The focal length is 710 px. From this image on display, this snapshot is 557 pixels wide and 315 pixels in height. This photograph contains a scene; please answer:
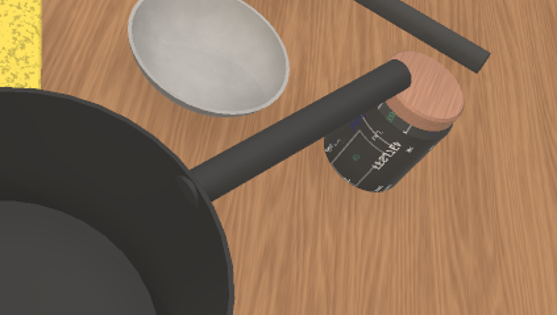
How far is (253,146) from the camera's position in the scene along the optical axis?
1.319ft

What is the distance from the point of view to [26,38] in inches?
19.66

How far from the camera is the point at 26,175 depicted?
1.410 feet

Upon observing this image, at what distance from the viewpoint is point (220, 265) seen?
36.8 centimetres

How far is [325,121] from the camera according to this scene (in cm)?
42.6
